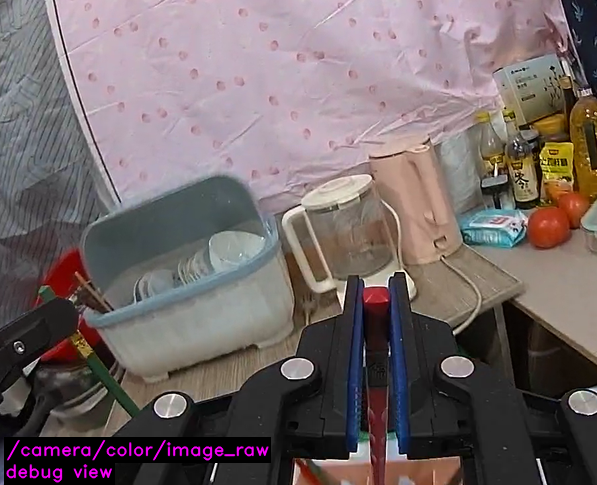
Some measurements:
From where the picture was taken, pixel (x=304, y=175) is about 35.8 inches away.
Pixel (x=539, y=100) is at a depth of 35.8 inches.
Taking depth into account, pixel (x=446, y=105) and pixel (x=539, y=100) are 11.2 inches apart.
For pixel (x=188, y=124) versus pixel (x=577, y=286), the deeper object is pixel (x=188, y=124).
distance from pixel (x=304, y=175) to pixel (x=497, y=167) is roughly 18.8 inches
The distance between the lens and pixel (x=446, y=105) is 35.8 inches.
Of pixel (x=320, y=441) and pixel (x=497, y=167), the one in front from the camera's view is pixel (x=320, y=441).
